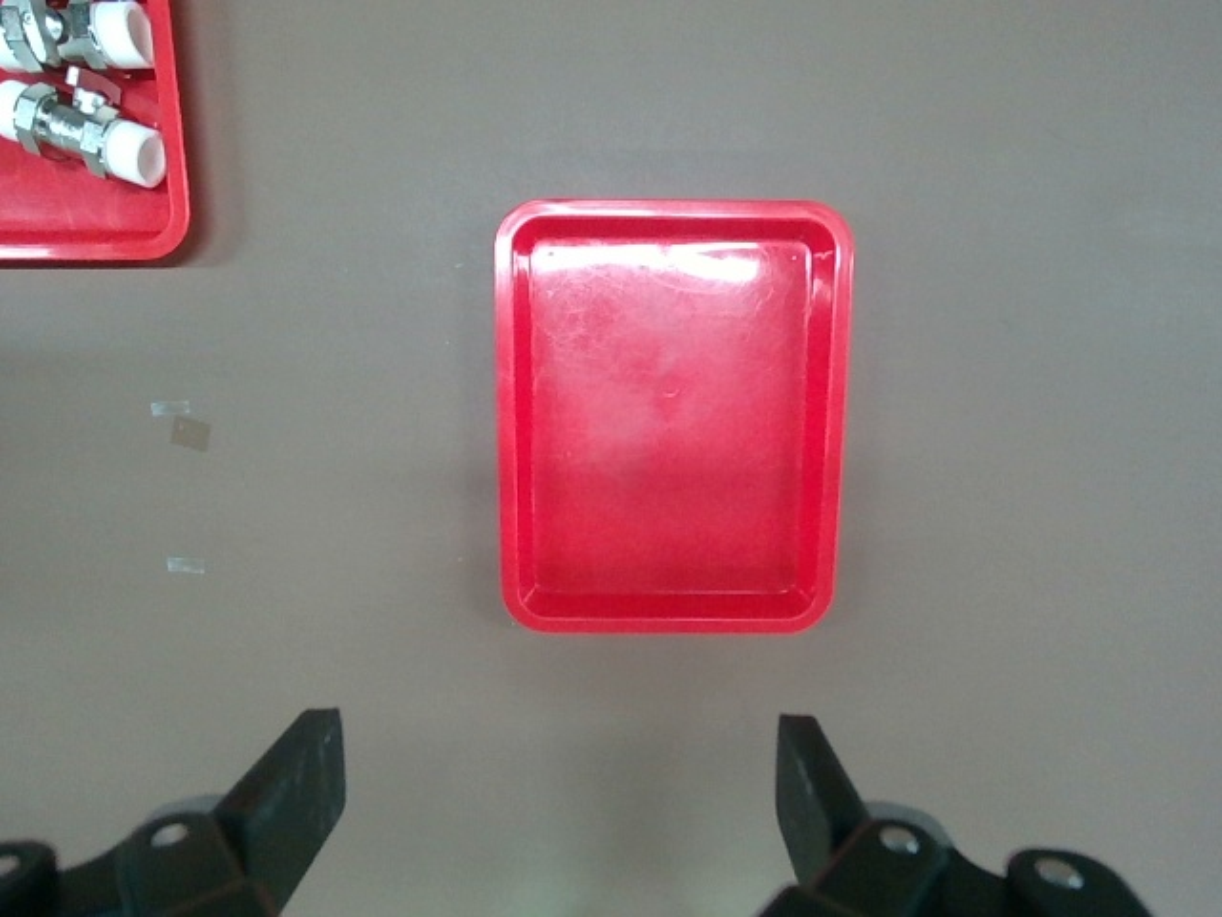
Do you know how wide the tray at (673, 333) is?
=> I'd put it at 26.3 cm.
